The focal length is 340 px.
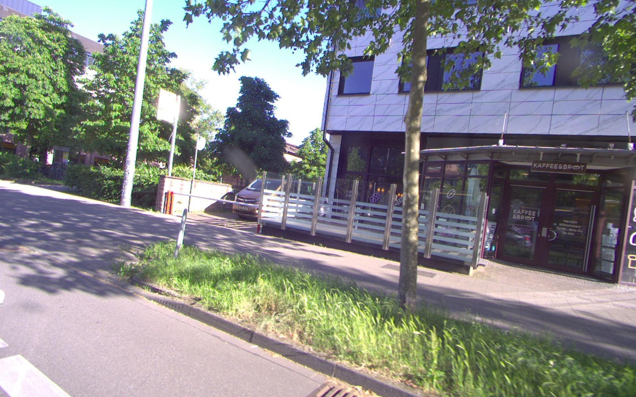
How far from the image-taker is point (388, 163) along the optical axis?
15731 mm

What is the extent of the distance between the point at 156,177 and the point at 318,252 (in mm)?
10491

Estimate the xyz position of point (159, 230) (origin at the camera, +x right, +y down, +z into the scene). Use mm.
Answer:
(-4682, 911, 9897)

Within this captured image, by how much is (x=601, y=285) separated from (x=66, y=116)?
31114 mm

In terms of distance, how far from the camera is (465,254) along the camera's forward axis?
874 centimetres

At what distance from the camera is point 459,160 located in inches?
458

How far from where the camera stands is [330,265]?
7811mm

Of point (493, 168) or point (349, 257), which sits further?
point (493, 168)

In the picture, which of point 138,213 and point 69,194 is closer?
point 138,213

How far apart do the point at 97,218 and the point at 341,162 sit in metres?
9.75

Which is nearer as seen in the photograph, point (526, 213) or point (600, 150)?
point (600, 150)

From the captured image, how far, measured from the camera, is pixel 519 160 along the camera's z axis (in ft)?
33.7

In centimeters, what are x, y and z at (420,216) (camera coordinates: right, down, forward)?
(134, 23, 439)

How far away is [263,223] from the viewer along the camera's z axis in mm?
11773

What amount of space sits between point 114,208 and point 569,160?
55.2 ft

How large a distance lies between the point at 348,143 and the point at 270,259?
919 cm

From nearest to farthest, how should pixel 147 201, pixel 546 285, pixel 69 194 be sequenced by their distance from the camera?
pixel 546 285
pixel 147 201
pixel 69 194

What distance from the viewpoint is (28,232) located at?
7570mm

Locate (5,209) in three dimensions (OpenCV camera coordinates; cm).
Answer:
(-967, 34, 1041)

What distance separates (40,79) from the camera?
2307 cm

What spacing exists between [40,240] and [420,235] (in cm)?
767

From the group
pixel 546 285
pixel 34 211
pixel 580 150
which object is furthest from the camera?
pixel 34 211

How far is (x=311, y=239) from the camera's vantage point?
10830 mm
